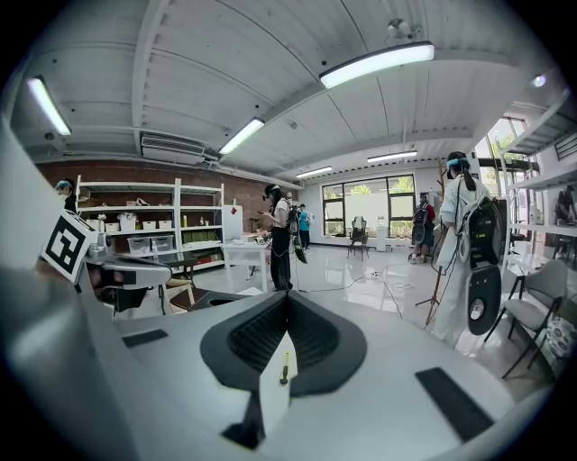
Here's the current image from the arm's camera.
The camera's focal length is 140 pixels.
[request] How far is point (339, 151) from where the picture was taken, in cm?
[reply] approximately 299.8 centimeters
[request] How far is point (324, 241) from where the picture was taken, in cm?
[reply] approximately 527.3 centimeters
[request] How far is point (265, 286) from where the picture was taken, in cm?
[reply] approximately 168.0 centimeters
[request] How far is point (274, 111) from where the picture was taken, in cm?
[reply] approximately 172.0 centimeters
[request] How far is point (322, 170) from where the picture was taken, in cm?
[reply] approximately 362.7 centimeters
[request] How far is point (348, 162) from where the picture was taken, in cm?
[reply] approximately 381.6 centimeters
